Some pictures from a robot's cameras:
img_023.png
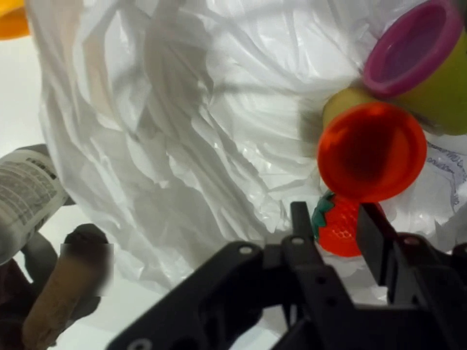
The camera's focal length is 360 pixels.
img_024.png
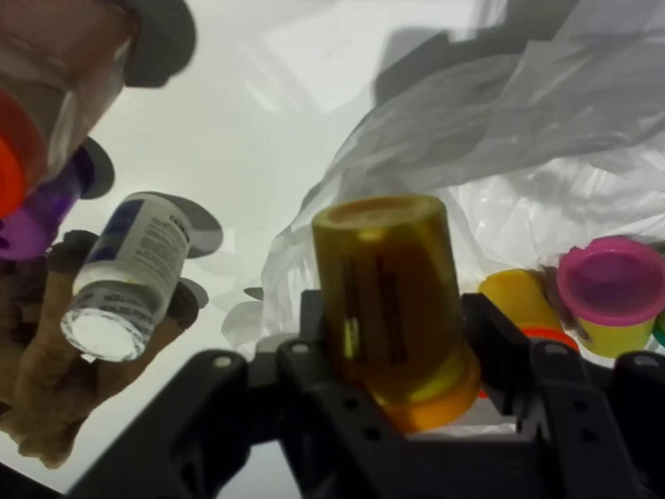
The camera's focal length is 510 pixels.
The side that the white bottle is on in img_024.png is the left.
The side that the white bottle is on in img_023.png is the left.
